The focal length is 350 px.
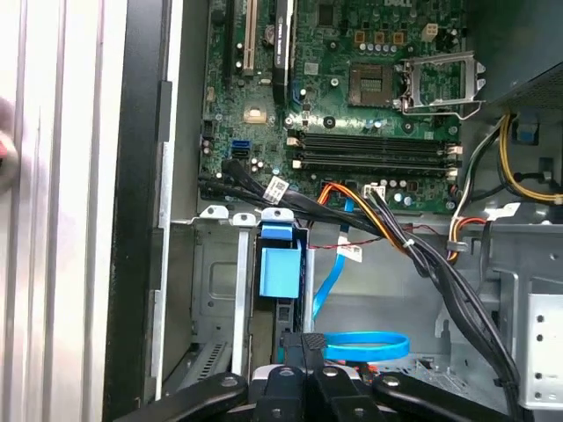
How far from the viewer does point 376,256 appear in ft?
1.136

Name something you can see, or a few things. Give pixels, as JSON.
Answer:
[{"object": "blue flat cable", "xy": [365, 345]}]

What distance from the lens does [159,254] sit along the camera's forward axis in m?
0.178

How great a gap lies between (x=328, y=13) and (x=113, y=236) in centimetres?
29.2

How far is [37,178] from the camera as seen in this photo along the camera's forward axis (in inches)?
13.80

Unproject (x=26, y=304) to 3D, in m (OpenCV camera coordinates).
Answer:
(-0.254, 0.090, 0.347)

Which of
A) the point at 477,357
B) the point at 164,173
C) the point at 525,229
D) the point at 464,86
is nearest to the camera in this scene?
the point at 164,173

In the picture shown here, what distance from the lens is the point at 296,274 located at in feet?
0.618

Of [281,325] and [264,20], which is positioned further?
[264,20]

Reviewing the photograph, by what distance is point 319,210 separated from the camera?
0.865 ft

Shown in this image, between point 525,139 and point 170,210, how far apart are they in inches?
13.64

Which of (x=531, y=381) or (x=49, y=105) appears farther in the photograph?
(x=49, y=105)

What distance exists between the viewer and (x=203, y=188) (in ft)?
1.041

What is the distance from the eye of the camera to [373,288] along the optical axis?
1.133 feet

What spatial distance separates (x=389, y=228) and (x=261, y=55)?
7.87 inches

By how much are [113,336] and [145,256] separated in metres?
0.042

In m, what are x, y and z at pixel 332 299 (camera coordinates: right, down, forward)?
(0.053, 0.083, 0.345)

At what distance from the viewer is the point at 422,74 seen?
1.087 feet
